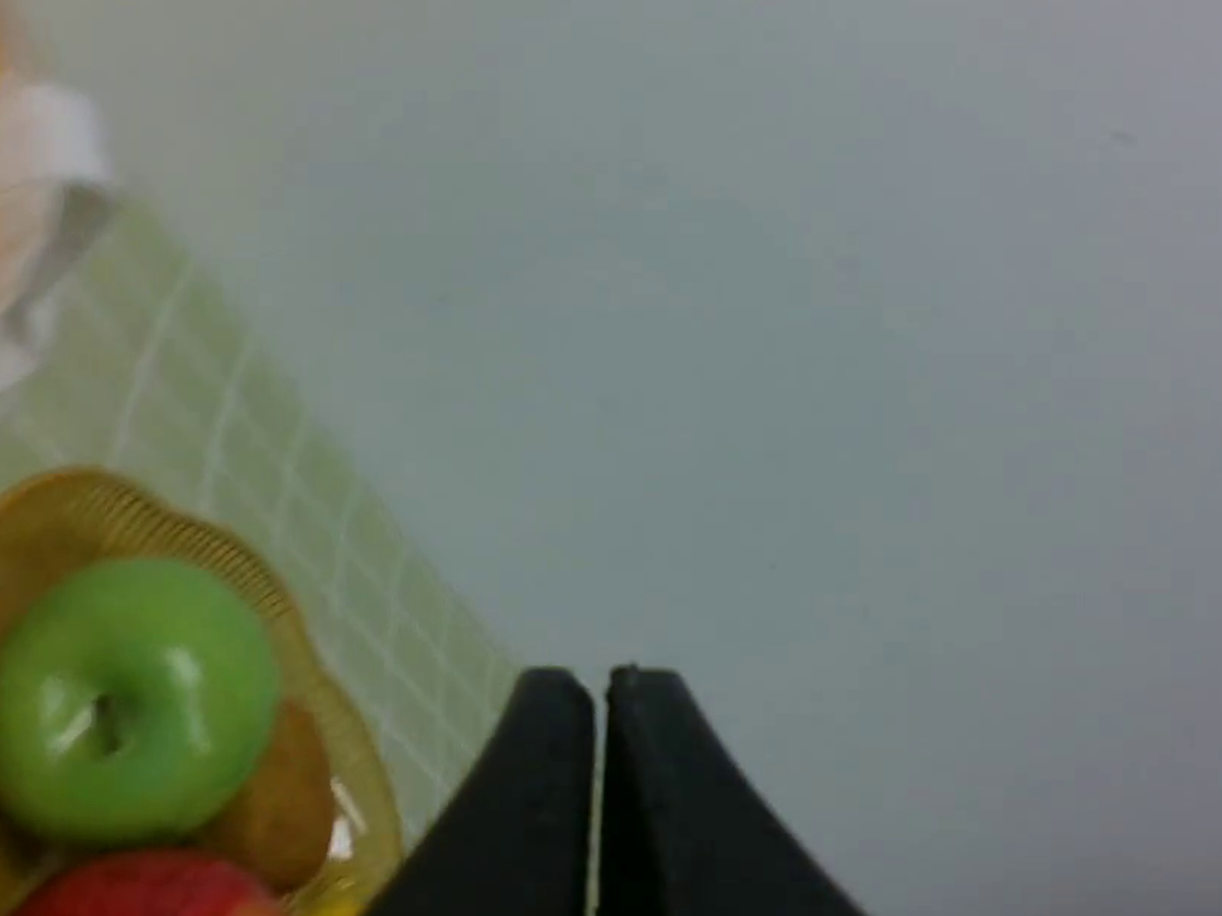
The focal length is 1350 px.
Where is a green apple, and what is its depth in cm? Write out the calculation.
Pixel: (128, 685)
Endpoints: (24, 618), (229, 798)
Apparent size = sqrt((229 - 24)^2 + (798 - 618)^2) = 273 px
Physical size: about 7.4 cm
Distance from the camera = focal length * physical size / apparent size = 1350 * 7.4 / 273 = 36.6 cm
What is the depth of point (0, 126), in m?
0.30
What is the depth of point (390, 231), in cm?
62.7
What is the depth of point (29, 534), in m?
0.40
